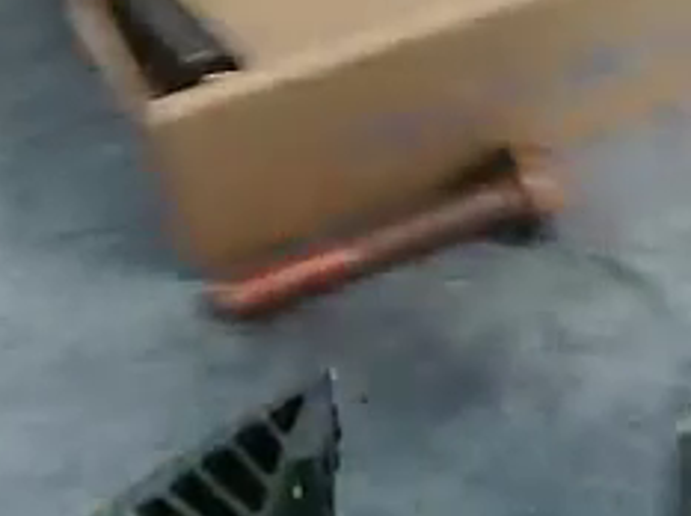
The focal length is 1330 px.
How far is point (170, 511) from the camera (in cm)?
11.0
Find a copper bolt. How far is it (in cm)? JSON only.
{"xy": [523, 197], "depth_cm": 27.2}
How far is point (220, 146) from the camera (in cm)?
24.5
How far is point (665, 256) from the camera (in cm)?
27.7
